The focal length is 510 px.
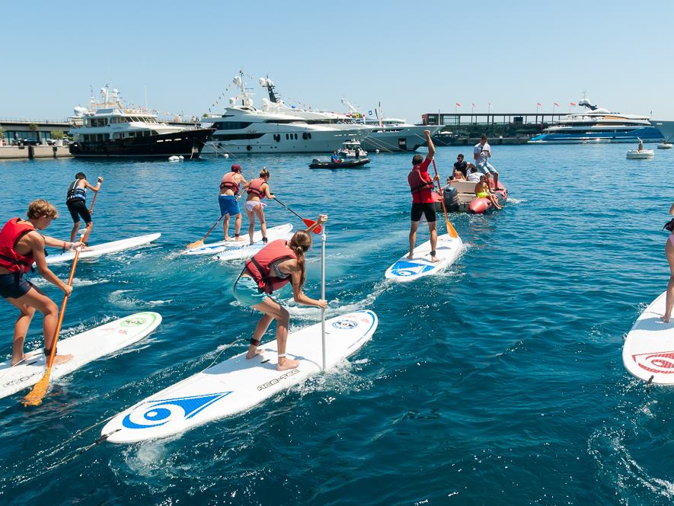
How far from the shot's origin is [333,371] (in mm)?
7680

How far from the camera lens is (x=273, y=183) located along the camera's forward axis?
39.9m

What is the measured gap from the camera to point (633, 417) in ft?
20.5

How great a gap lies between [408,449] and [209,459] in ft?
7.41

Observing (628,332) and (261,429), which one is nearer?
(261,429)

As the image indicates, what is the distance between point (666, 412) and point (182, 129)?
76.1 meters

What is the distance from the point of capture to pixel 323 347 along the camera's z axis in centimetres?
743

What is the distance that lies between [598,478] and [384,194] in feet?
86.9

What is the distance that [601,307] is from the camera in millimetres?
10082

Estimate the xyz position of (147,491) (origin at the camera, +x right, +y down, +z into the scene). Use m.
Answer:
(-1.94, 2.44, 5.27)

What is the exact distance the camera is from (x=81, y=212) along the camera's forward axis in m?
15.3

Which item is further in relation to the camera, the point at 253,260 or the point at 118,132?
the point at 118,132

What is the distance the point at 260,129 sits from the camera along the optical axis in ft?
247

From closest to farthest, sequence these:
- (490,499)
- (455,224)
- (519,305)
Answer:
(490,499) < (519,305) < (455,224)

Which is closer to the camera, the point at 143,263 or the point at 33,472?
the point at 33,472

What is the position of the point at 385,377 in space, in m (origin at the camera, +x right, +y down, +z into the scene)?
(0.72, 1.85, 7.53)

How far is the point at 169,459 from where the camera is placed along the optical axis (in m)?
5.75

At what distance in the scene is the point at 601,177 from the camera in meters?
38.6

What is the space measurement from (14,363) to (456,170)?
18777mm

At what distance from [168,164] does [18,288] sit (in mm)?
57984

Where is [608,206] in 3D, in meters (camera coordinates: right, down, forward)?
(12.90, -2.19, 23.82)

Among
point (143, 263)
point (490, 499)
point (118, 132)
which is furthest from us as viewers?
point (118, 132)

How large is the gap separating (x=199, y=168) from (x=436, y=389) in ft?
175
